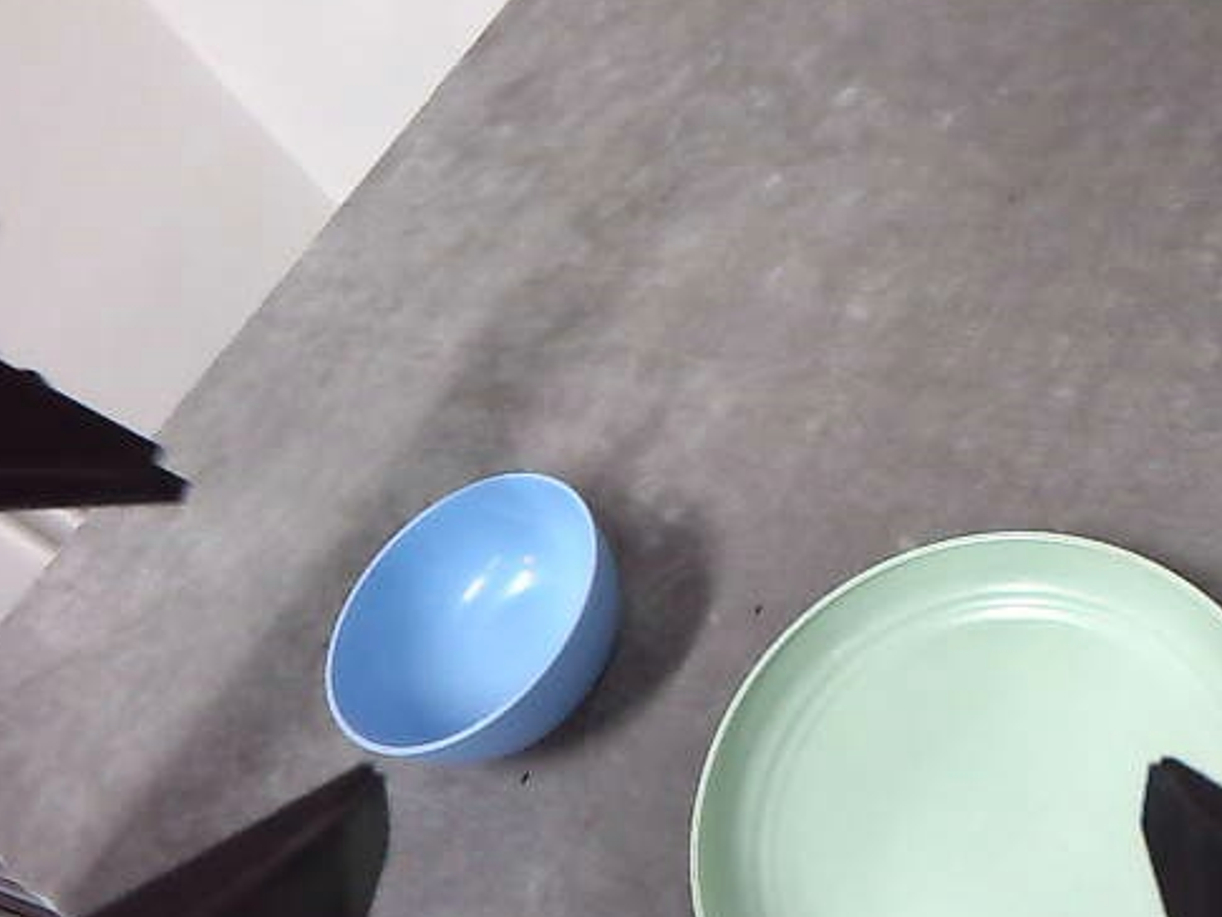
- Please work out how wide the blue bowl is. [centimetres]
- roughly 13.1 centimetres
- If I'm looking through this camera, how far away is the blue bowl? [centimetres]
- It's 53.1 centimetres away.
